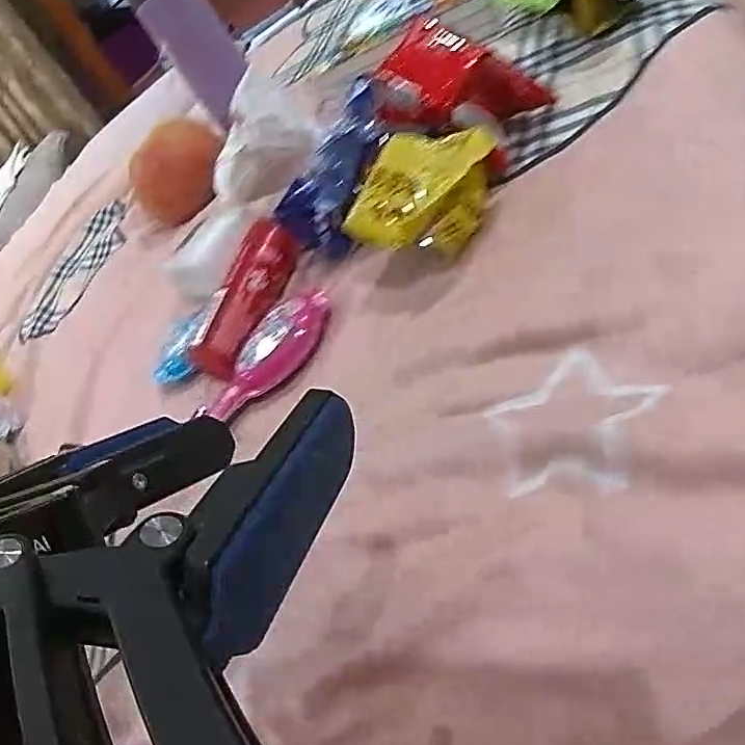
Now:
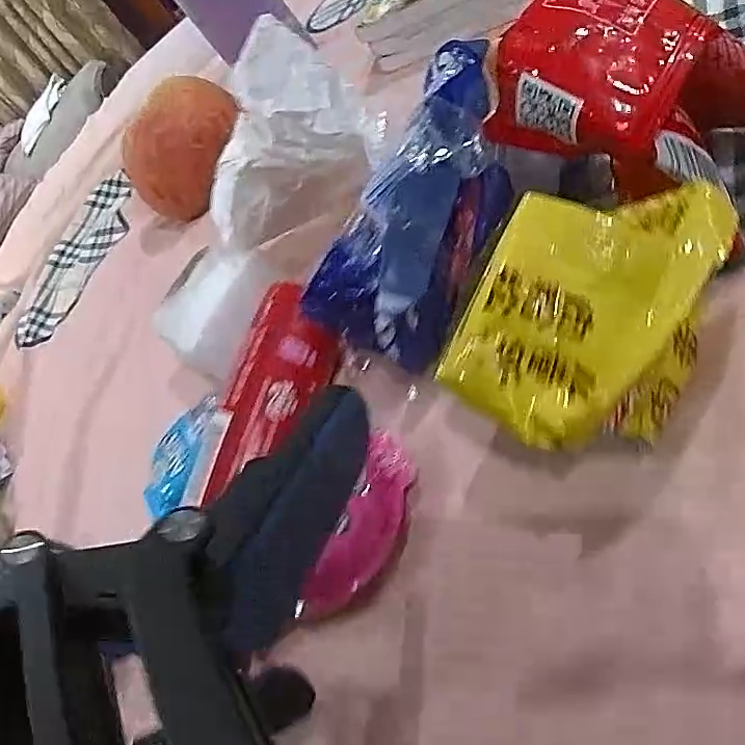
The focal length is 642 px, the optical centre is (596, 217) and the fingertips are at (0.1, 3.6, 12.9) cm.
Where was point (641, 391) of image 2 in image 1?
[441, 222]
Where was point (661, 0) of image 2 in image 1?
[462, 41]
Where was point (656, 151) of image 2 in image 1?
[455, 111]
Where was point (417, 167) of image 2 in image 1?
[340, 134]
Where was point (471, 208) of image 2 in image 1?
[369, 156]
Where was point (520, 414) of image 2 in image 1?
[382, 234]
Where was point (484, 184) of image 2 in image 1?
[376, 143]
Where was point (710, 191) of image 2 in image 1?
[483, 129]
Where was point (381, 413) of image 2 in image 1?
[317, 280]
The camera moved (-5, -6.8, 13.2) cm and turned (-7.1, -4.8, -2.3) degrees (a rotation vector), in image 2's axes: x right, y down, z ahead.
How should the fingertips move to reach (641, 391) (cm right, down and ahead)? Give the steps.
In image 1: (441, 222)
Lens distortion: small
Without the rotation = (441, 222) rotated by (7.1, 4.8, 2.3) degrees = (498, 138)
Disparity in y = 138 − 391 = -253 px
Pixels from centre = 138 − 217 = -79 px
Depth = (focal length × move down − pixels from centre × move ahead) ÷ disparity = (642 × (-6.8) − (-79) × 13.2) ÷ (-253) = (-4365.6 − (-1042.8)) ÷ (-253) = -3322.8 ÷ (-253) = 13.1 cm
Right of the camera = (x − centre x) × depth ÷ focal length = (641 − 596) × 13.1 ÷ 642 = 0.9 cm
Down from the camera = (y − centre y) × depth ÷ focal length = (391 − 217) × 13.1 ÷ 642 = 3.6 cm
Offset = (right, down, depth) − fingertips = (0.9, 3.6, 13.1) − (0.1, 3.6, 12.9) = (0.8, 0.0, 0.2) cm
Between the fingers? yes
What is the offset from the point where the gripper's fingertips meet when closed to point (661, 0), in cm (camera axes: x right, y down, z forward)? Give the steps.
In image 1: (462, 41)
Lens distortion: too large to triangulate
Estimated depth ≈ 14.6 cm
Right of the camera ≈ 1.6 cm
Down from the camera ≈ -5.2 cm
Offset = (right, down, depth) − fingertips = (1.6, -5.2, 14.6) − (0.1, 3.6, 12.9) = (1.5, -8.8, 1.7) cm
Between the fingers? no
